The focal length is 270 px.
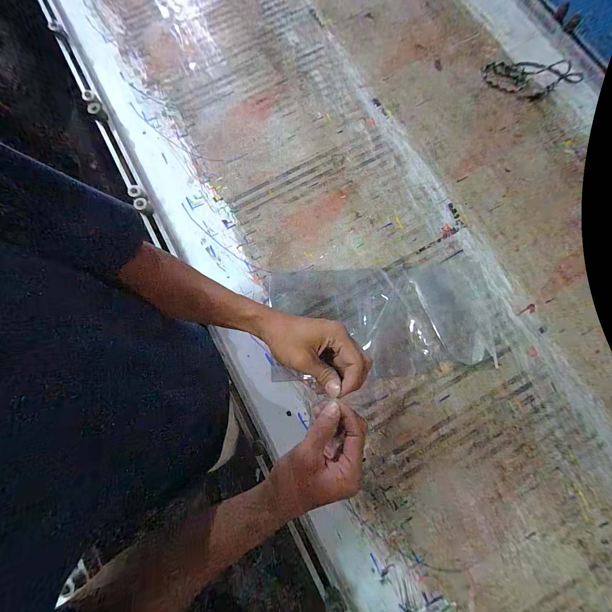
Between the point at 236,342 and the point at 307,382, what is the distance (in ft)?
0.599

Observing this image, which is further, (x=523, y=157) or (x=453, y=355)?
(x=523, y=157)

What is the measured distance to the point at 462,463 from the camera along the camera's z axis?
54.7 cm

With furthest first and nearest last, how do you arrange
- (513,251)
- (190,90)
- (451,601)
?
(190,90) → (513,251) → (451,601)

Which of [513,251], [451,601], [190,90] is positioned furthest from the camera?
[190,90]

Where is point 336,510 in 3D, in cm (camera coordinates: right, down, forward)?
(6.2, 41.2, 53.9)

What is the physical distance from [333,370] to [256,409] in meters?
0.317

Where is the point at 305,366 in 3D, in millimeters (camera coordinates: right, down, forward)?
(-1, 71, 315)

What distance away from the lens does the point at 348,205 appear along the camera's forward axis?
663 mm

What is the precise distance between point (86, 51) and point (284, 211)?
708mm

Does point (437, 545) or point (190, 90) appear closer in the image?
point (437, 545)

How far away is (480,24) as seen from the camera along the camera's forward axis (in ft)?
2.465

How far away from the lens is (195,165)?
684 mm

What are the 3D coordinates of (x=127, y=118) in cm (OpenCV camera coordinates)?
(-47.3, -49.6, 70.7)

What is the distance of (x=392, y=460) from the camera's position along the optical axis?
55.0cm

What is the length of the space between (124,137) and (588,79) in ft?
3.998

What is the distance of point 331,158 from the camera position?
680 mm

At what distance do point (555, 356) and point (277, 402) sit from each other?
61.5cm

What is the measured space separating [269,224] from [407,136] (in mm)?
429

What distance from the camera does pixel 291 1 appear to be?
0.768 meters

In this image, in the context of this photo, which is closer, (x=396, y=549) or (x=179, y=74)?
(x=396, y=549)

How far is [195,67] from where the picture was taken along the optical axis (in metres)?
0.729

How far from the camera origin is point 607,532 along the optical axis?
20.38 inches
